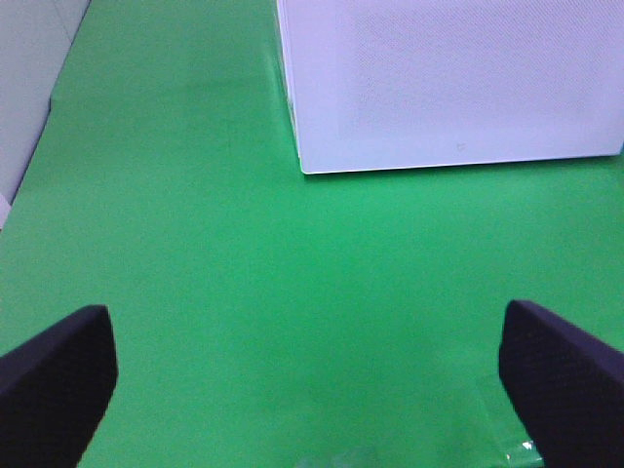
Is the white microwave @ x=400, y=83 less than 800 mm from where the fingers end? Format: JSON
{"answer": true}
